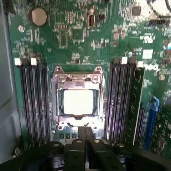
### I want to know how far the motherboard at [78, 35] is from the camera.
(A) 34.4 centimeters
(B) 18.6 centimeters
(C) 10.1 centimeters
B

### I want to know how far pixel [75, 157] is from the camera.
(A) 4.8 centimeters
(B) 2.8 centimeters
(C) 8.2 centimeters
C

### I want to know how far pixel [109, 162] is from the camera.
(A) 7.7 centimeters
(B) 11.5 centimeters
A

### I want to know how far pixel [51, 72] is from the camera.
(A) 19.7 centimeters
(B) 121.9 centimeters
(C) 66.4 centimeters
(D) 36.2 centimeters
A

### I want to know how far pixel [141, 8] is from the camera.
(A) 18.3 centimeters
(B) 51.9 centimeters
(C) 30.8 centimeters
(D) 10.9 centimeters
A

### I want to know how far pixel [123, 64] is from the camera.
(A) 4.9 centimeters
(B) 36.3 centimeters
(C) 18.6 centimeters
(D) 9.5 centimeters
C

